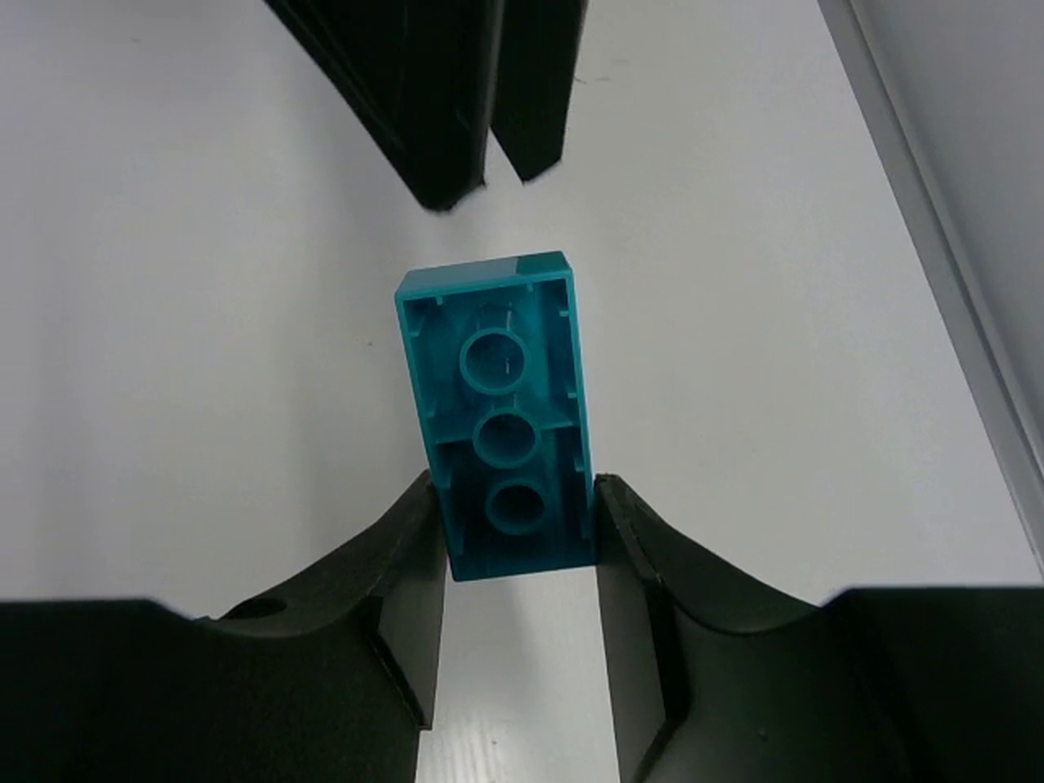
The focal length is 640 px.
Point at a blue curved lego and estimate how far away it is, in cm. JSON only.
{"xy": [491, 338], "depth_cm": 12.1}
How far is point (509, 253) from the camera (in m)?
0.390
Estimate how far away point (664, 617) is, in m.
0.076
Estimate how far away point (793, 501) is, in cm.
37.5
